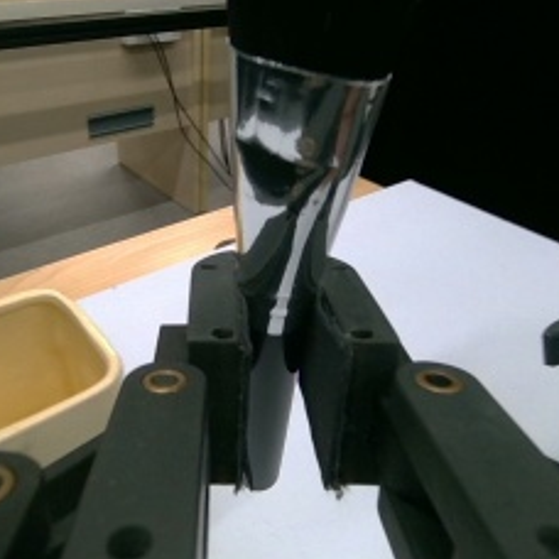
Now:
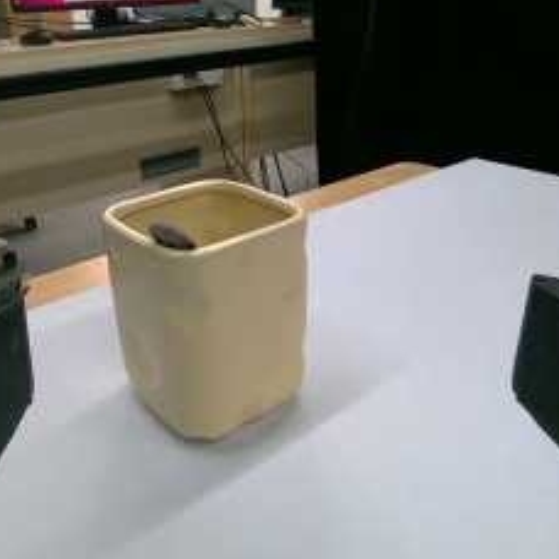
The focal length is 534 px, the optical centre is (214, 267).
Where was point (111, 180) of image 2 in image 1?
[56, 138]
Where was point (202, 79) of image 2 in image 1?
[156, 36]
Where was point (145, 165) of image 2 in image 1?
[94, 124]
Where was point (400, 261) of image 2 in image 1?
hidden
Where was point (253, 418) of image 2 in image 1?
out of view
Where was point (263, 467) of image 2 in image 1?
out of view
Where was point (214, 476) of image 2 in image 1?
out of view
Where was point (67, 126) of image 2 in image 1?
[7, 79]
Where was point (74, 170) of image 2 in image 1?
[15, 126]
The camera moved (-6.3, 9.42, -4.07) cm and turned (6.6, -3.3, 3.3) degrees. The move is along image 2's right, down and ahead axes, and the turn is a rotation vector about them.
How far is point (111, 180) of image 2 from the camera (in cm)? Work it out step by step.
Match in image 1: (56, 138)
Lens distortion: small
Corrected for the turn = (56, 138) rotated by (-6.6, 3.3, -3.3) degrees = (87, 211)
Parallax in y = 211 - 180 = 31 px
Pixels from centre = 211 - 267 = -56 px
Depth = (focal length * move down - pixels from centre * move ahead) / parallax = (534 * 9.42 - (-56) * (-4.07)) / 31 = (5030.28 - 227.92) / 31 = 4802.36 / 31 = 154.9 cm
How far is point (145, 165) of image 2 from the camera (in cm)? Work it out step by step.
Match in image 1: (94, 124)
Lens distortion: small
Corrected for the turn = (94, 124) rotated by (-6.6, 3.3, -3.3) degrees = (122, 195)
Parallax in y = 195 - 165 = 30 px
Pixels from centre = 195 - 267 = -72 px
Depth = (focal length * move down - pixels from centre * move ahead) / parallax = (534 * 9.42 - (-72) * (-4.07)) / 30 = (5030.28 - 293.04) / 30 = 4737.24 / 30 = 157.9 cm
